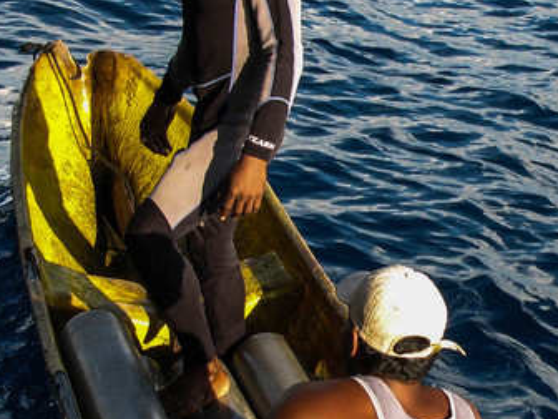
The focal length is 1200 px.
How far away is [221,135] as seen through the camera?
6.28m

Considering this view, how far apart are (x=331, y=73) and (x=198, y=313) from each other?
678cm

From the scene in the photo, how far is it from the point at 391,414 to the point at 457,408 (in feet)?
1.00

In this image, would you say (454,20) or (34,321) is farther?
(454,20)

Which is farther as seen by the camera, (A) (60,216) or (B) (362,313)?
(A) (60,216)

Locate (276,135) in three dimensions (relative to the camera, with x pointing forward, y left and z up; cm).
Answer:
(600, 1, 37)

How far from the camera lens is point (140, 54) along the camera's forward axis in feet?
41.3

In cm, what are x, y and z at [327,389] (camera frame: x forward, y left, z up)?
(396, -16, -60)

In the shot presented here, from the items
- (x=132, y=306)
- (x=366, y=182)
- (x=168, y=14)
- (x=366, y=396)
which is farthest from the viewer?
(x=168, y=14)

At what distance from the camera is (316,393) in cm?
395

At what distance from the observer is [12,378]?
7422 mm

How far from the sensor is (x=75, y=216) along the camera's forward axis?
28.6ft

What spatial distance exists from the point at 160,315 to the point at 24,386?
0.95 metres

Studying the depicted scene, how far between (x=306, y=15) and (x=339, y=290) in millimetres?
9937

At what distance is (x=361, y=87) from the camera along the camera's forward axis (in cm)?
1269

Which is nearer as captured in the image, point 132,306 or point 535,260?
point 132,306

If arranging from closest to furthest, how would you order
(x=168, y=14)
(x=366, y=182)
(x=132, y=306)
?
(x=132, y=306)
(x=366, y=182)
(x=168, y=14)

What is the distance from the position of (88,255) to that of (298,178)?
2641 millimetres

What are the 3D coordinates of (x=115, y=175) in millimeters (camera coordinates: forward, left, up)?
(9055, 1235, 257)

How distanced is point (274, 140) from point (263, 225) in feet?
7.15

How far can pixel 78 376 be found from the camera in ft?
21.2

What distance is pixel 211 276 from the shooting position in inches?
260

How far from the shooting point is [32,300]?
22.8 ft
